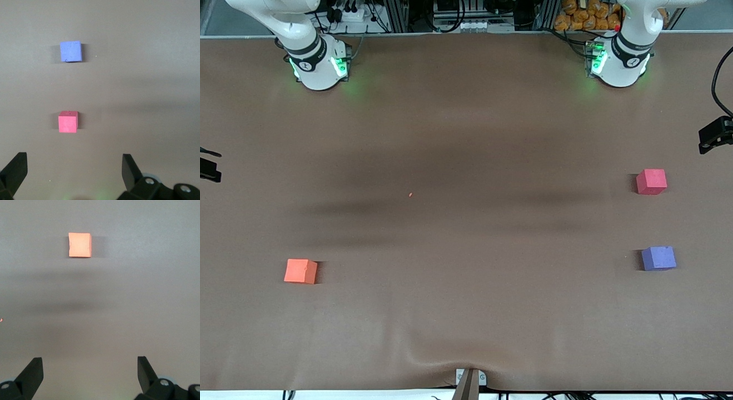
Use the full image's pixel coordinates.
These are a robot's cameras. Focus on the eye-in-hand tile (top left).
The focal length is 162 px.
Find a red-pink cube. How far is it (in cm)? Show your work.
Pixel: (68, 121)
Opposite edges: (68, 110), (68, 132)
Size in pixels = 132 - 110 = 22 px
Physical size ≈ 7.8 cm
Depth = focal length · physical size / size in pixels = 162 · 7.8 / 22 = 57.4 cm
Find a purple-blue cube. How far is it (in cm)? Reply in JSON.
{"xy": [71, 51], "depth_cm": 49.0}
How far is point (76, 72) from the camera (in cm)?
56.4
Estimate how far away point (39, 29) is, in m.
0.536
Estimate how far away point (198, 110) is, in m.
0.574
